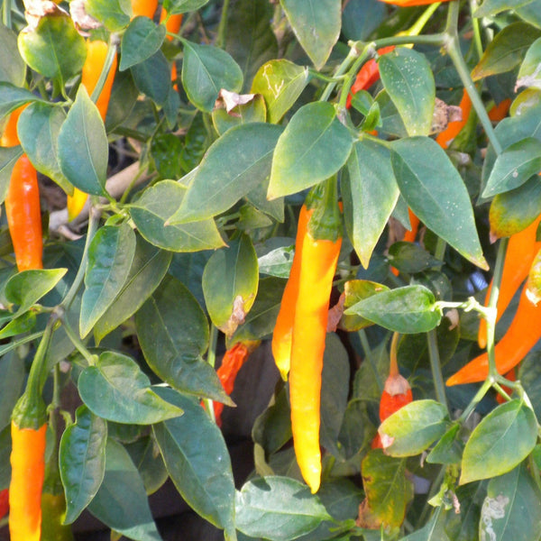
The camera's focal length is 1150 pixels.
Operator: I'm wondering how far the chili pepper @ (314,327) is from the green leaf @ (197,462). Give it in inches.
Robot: 3.1 inches.
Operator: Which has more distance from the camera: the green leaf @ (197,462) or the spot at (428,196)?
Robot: The green leaf @ (197,462).
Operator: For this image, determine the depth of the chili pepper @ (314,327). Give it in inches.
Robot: 17.1 inches.
